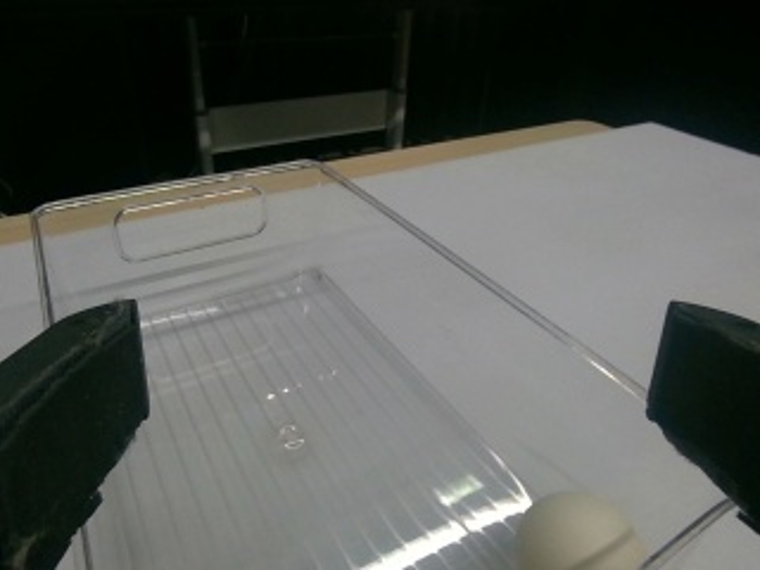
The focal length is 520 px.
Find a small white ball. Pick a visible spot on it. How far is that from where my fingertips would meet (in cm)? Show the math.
Where the fingertips would meet: at (398, 314), depth ~ 11.2 cm
Small white ball: at (573, 530), depth ~ 15.7 cm
Forward = object depth - fingertip depth = 15.7 - 11.2 = 4.5 cm
Right of the fingertips ~ 5.8 cm
Down from the fingertips ~ 6.9 cm
Total distance = sqrt(forward**2 + right**2 + down**2) = sqrt(4.5**2 + 5.8**2 + 6.9**2) = 10.1 cm
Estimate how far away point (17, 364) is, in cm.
6.5
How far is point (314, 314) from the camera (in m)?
0.311
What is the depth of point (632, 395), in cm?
26.3
